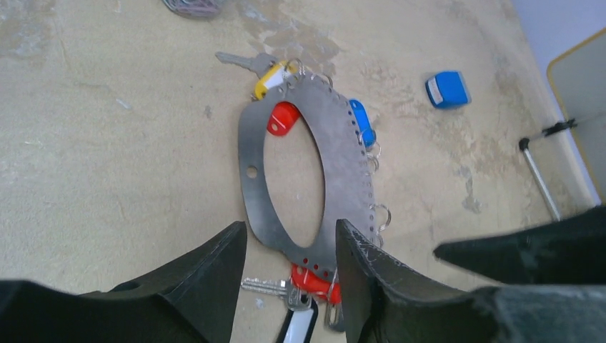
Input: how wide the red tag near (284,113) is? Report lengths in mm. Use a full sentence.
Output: From the image, the width of the red tag near (284,113) is estimated at 19 millimeters.
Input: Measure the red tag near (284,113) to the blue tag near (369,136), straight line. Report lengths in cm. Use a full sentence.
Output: The red tag near (284,113) and the blue tag near (369,136) are 8.4 centimeters apart.
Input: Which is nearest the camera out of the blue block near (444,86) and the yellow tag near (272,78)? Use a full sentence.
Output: In the comparison between the blue block near (444,86) and the yellow tag near (272,78), the closer to the camera is the yellow tag.
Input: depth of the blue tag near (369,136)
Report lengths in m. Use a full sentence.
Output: From where the picture was taken, the blue tag near (369,136) is about 0.283 meters away.
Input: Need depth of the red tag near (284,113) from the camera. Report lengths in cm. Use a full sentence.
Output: Seen from the camera, the red tag near (284,113) lies at a depth of 24.8 centimeters.
